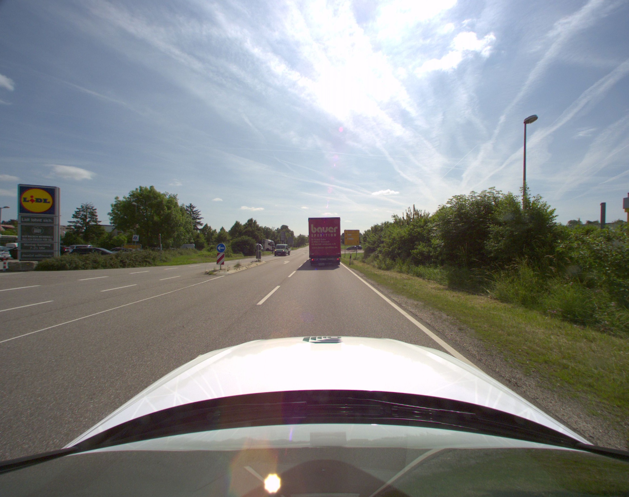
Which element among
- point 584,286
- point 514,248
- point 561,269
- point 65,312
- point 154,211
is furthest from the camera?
point 154,211

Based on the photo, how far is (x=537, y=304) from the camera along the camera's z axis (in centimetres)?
585

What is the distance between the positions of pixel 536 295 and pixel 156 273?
18.2 m

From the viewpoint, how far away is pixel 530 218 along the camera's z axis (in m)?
7.68

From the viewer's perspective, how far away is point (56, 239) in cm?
1740

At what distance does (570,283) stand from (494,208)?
5107mm

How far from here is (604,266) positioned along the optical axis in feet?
16.2

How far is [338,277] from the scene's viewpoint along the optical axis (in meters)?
12.1

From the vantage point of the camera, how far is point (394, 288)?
8.74 metres

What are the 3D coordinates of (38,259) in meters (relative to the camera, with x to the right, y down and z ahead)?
(-20.41, 0.88, 17.13)

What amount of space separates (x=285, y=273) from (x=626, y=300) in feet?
40.3

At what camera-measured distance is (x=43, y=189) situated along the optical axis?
17075mm

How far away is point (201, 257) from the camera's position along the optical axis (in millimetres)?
31293

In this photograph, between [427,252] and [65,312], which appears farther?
[427,252]

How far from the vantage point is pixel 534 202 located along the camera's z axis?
25.6ft

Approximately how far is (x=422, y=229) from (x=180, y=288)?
1388 cm

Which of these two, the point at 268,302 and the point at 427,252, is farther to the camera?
the point at 427,252

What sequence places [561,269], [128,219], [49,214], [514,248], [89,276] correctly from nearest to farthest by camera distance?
[561,269] → [514,248] → [89,276] → [49,214] → [128,219]

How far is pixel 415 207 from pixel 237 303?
27016 millimetres

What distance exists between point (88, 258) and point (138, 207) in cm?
913

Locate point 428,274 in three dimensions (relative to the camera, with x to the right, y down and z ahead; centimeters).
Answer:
(538, 135, 1160)

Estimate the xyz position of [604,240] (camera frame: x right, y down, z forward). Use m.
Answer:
(6.20, -0.14, 5.11)

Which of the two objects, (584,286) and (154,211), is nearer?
(584,286)
